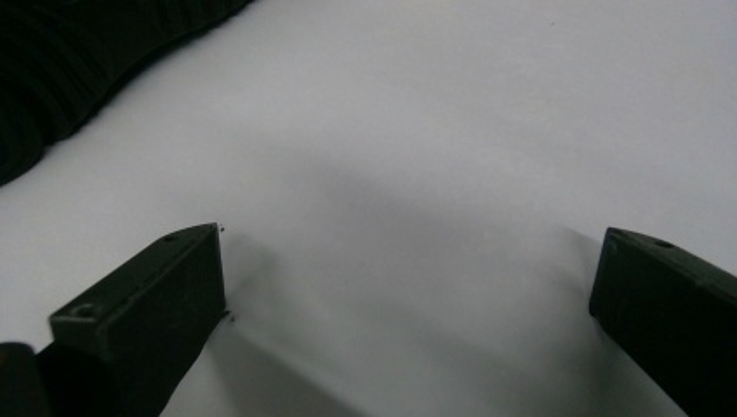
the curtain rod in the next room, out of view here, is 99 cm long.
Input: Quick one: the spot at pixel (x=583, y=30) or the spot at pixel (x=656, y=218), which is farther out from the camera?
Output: spot at pixel (x=583, y=30)
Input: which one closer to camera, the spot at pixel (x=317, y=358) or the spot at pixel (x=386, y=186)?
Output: spot at pixel (x=317, y=358)
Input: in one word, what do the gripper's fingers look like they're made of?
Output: plastic
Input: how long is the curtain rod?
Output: the curtain rod is 99 cm long.
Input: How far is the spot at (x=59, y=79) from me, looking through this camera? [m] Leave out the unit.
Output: 0.108
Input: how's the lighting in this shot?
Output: it's fairly dim, with soft shadows on the pale surface.
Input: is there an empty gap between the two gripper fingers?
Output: yes, it's empty
